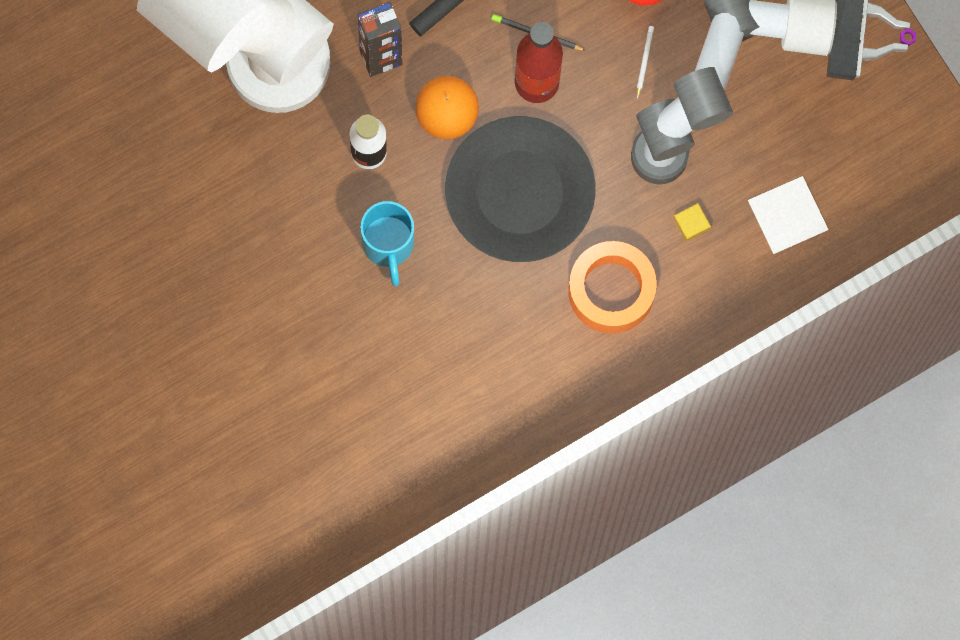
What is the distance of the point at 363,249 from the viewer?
5.237m

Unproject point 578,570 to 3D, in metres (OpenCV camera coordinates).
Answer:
(0.146, 0.371, 5.876)

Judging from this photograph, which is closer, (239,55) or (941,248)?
(941,248)

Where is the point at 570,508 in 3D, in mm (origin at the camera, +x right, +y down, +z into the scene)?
(118, 247, 5188)

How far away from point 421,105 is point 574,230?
261 millimetres

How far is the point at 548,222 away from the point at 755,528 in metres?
0.911

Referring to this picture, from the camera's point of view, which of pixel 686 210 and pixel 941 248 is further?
pixel 686 210

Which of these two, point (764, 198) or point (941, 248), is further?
point (764, 198)

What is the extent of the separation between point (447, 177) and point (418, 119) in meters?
0.086

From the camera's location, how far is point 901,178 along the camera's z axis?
207.67 inches

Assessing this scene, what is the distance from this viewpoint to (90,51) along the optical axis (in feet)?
17.378

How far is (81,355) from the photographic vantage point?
5.210m

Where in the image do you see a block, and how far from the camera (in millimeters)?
[692,222], 5239 millimeters

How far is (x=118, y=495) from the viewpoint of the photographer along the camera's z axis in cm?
517.2

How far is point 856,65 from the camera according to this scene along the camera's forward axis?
5.117m

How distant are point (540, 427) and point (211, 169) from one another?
55.8cm

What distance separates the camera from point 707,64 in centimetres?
505.6

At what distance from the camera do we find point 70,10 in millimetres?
5308

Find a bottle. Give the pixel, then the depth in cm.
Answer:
[538, 64], 513.5 cm
